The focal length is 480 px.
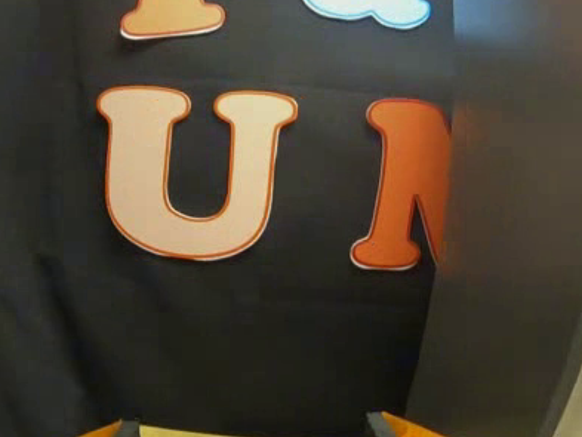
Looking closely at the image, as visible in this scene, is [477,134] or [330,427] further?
[330,427]

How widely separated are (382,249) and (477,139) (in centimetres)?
29.1

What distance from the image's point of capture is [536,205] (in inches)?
15.18

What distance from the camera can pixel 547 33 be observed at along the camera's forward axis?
35.5cm

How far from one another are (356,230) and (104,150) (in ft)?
1.497

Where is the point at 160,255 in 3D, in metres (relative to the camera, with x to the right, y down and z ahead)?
(-0.220, 0.072, 0.776)

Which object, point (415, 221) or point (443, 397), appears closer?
point (443, 397)

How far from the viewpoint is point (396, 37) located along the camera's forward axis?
758 millimetres

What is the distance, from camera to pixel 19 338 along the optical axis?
0.759 m

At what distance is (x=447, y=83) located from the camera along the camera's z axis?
29.63 inches

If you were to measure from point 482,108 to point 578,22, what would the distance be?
21.8 cm

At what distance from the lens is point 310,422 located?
0.812 metres

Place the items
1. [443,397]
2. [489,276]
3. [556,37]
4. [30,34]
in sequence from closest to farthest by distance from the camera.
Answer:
[556,37] < [489,276] < [443,397] < [30,34]

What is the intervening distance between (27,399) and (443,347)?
763 mm

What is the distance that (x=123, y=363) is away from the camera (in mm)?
810

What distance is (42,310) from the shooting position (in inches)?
31.24

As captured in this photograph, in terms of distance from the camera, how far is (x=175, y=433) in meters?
0.783

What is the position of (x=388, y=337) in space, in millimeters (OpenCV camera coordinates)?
(171, 231, 782)

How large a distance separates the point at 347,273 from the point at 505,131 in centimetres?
40.1

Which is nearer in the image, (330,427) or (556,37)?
(556,37)

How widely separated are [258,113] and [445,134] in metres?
0.307

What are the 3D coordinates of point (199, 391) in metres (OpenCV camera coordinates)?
(-0.164, 0.364, 0.807)

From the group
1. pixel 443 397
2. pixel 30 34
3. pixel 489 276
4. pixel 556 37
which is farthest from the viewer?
pixel 30 34
